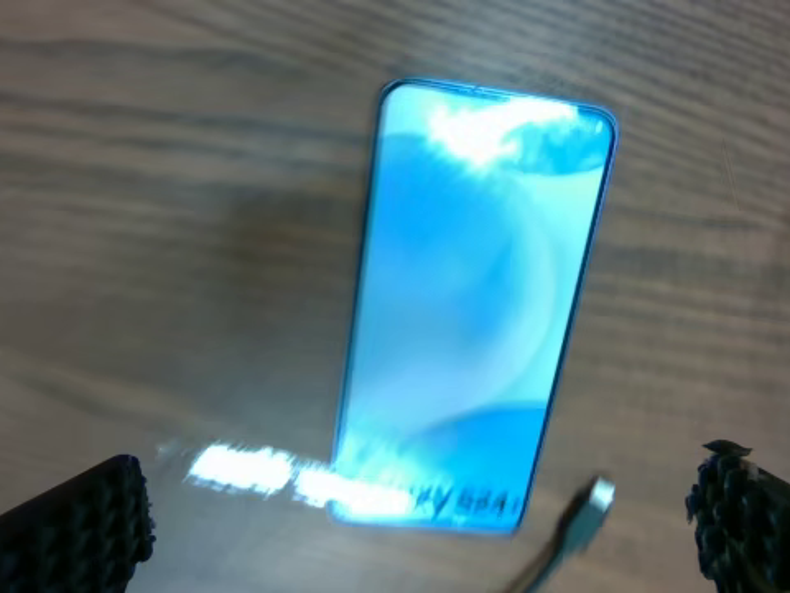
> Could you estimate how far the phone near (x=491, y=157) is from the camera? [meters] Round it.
0.17
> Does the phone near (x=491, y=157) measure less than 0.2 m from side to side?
Yes
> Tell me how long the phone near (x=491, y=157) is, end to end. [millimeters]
158
